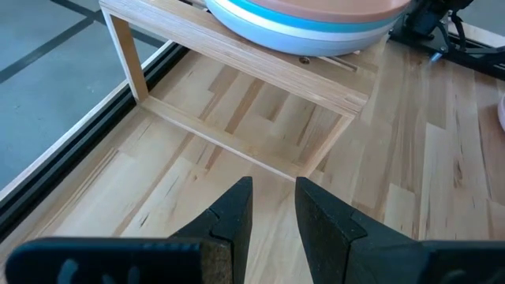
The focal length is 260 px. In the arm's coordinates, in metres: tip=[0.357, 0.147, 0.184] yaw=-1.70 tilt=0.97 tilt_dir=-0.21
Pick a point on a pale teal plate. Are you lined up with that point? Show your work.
Pale teal plate: pixel (316, 31)
Where the gripper would land if it went straight down: (244, 269)
Gap right in the picture ≈ 0.031 m
Gap up in the picture ≈ 0.112 m
Picture right, in the arm's axes = (cos(yaw), sin(yaw)) = (cos(-1.70), sin(-1.70)) = (-0.129, -0.992)
Picture up, in the arm's axes = (-sin(yaw), cos(yaw)) = (0.992, -0.129)
Move = gap right · picture right + gap up · picture up = 0.031 · (-0.129, -0.992) + 0.112 · (0.992, -0.129) = (0.107, -0.045) m
New position = tip + move = (0.357, 0.147) + (0.107, -0.045) = (0.464, 0.102) m
Distance to move = √(0.107² + (-0.045)²) = 0.116 m
Lined up (within 0.02 m)? 0.116 ≥ 0.02, so no
